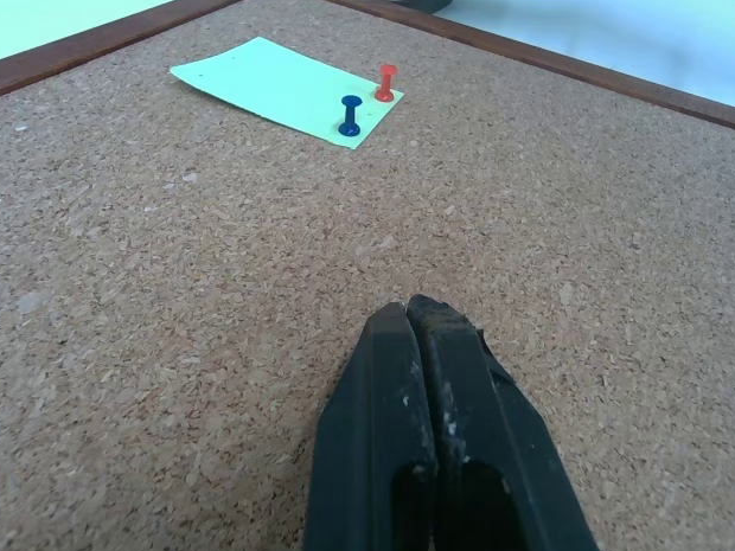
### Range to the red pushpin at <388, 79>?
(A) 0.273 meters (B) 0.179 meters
B

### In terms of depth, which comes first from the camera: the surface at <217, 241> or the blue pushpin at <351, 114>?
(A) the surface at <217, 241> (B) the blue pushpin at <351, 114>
A

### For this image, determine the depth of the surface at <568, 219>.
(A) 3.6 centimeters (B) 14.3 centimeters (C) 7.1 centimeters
B

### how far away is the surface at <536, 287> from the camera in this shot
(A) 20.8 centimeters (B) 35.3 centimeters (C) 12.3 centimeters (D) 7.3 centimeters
C

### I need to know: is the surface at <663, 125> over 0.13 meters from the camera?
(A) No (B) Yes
B

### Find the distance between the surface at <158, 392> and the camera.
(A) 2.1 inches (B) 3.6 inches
B

